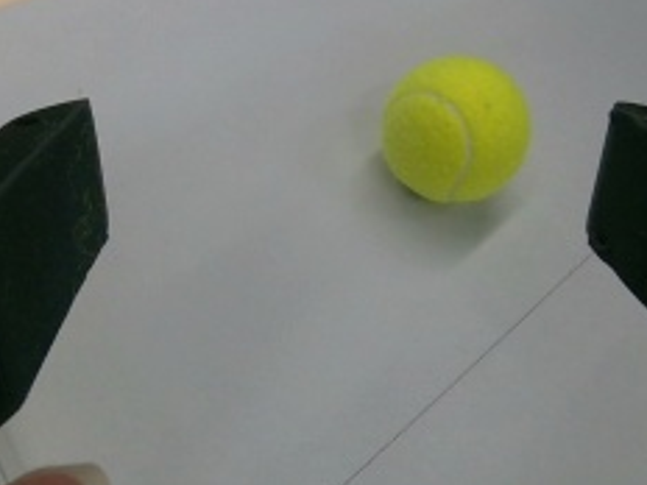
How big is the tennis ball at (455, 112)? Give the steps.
Actual span ≈ 6.3 cm
Opposite edges: (455, 57), (455, 202)
Span in the image = 202 − 57 = 145 px
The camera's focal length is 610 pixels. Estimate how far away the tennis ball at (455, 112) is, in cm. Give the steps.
Distance from the camera = focal length × actual span ÷ span in the image = 610 × 6.3 ÷ 145 = 26.5 cm
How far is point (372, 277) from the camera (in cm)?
26.1
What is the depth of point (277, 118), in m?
0.31
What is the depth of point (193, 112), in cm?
30.5
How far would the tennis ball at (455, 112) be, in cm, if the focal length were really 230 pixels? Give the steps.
Distance from the camera = focal length × actual span ÷ span in the image = 230 × 6.3 ÷ 145 = 10.0 cm
